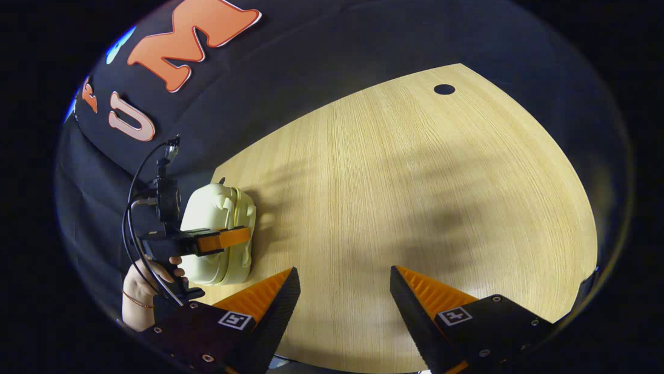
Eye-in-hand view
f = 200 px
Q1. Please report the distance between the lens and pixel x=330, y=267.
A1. Its depth is about 31.0 cm.

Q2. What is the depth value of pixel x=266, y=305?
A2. 9.0 cm.

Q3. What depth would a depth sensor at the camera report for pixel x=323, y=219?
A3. Depth: 37.0 cm.

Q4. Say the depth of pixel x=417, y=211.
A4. Maybe 28.6 cm.

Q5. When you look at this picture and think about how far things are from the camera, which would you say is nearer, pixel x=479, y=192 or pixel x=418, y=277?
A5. Pixel x=418, y=277 is closer.

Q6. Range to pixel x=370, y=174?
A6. Its depth is about 36.8 cm.

